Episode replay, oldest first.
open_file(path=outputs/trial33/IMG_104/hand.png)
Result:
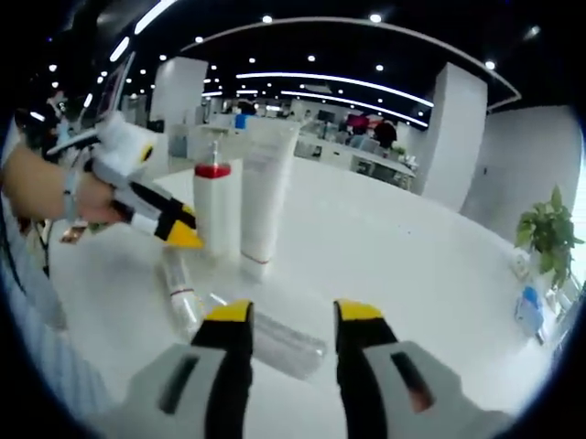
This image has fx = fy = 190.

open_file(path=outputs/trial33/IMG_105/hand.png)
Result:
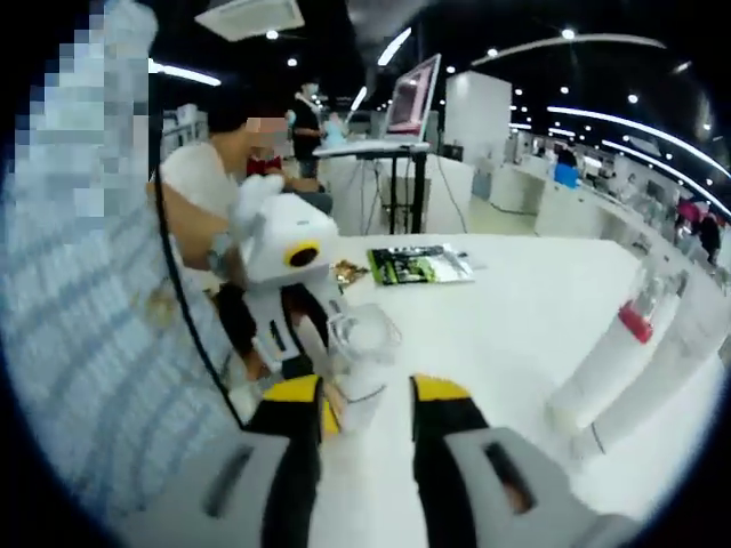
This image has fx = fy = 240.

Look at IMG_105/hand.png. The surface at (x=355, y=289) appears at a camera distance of 33 cm.
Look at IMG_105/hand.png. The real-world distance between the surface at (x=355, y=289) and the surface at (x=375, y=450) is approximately 22 cm.
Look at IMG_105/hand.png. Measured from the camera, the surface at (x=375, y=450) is 15 cm away.
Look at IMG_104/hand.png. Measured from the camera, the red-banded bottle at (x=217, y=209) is 20 cm away.
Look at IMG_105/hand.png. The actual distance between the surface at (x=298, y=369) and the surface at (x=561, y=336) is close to 32 cm.
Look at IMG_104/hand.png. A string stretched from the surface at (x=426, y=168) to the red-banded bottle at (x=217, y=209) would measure 263 cm.
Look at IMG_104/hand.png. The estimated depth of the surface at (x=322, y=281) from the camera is 25 cm.
